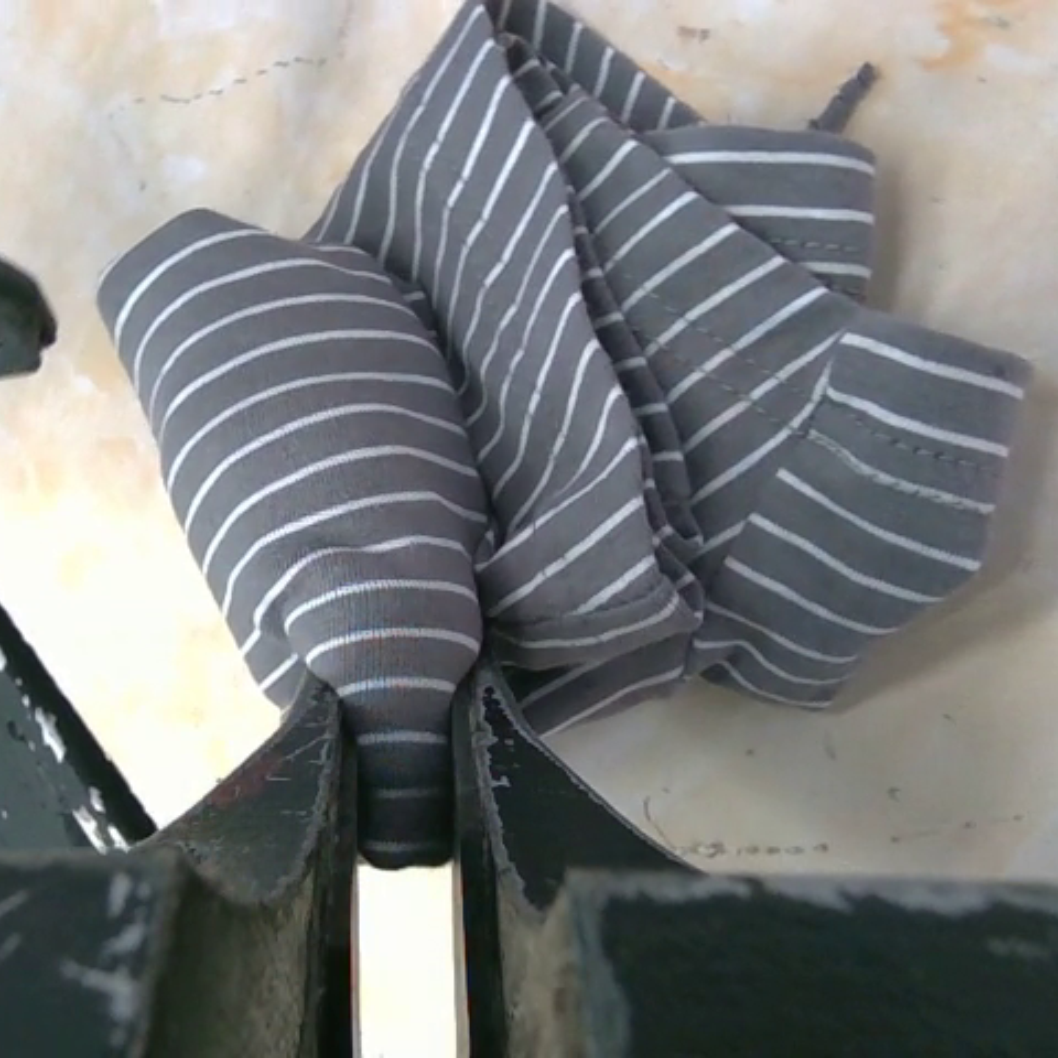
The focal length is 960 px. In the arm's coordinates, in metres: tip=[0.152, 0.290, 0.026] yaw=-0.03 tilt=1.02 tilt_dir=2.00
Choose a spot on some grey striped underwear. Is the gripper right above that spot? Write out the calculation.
Grey striped underwear: at (558, 435)
Spot straight below the gripper: (420, 666)
Gap right in the image ≈ 0.027 m
Gap up in the image ≈ 0.034 m
Image right, in the arm's axes = (cos(yaw), sin(yaw)) = (cos(-0.03), sin(-0.03)) = (1.000, -0.030)
Image up, in the arm's axes = (-sin(yaw), cos(yaw)) = (0.030, 1.000)
Move = gap right × image right + gap up × image up = 0.027 × (1.000, -0.030) + 0.034 × (0.030, 1.000) = (0.028, 0.033) m
Target = tip + move = (0.152, 0.290) + (0.028, 0.033) = (0.180, 0.323) m
Distance to move = √(0.028² + 0.033²) = 0.043 m
Lined up (within 0.02 m)? 0.043 ≥ 0.02, so no
